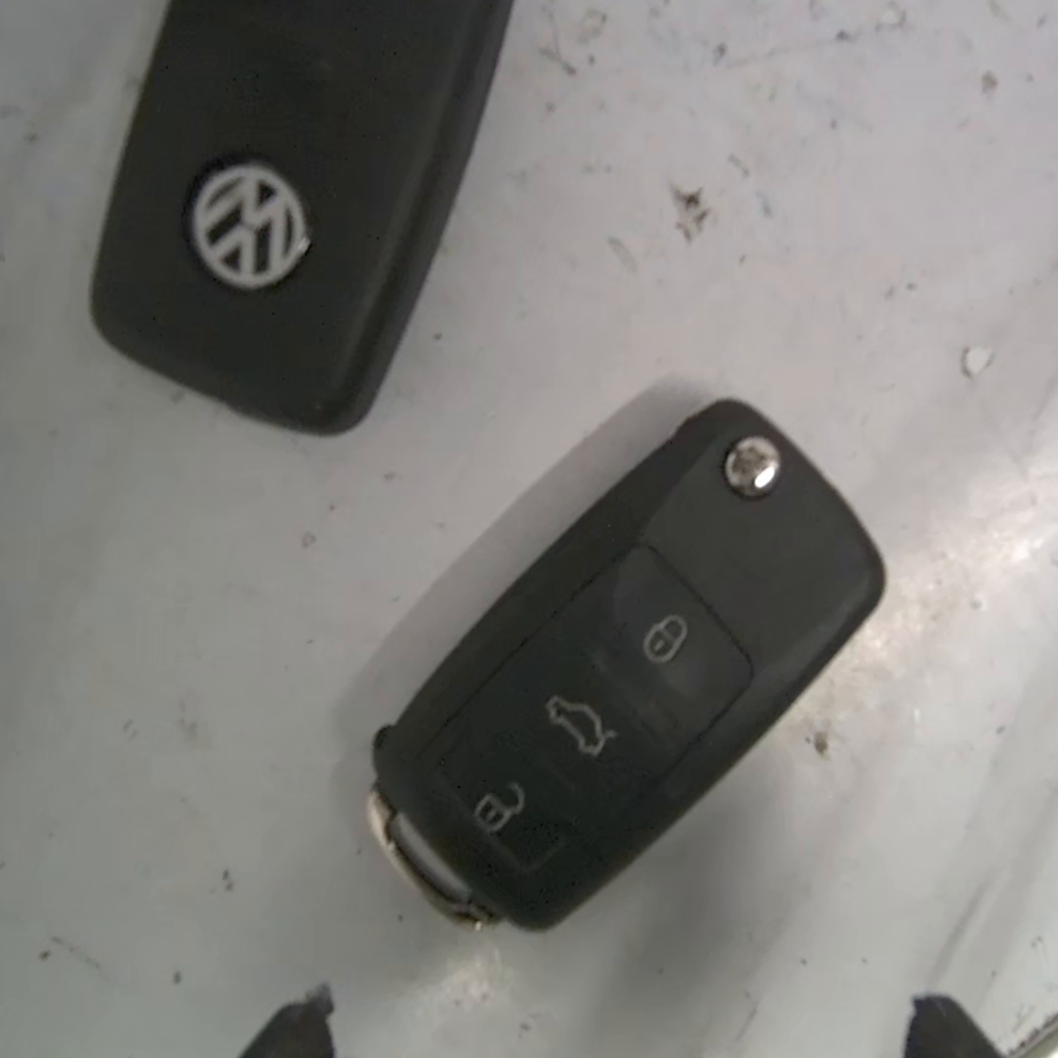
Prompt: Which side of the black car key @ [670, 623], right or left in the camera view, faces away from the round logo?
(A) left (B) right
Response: B

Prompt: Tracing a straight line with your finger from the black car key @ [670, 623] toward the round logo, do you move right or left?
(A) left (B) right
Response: A

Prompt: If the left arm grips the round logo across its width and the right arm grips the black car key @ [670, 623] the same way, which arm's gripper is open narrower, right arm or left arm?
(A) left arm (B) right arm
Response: A

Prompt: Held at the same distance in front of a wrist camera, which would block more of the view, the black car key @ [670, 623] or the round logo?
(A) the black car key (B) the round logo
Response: A

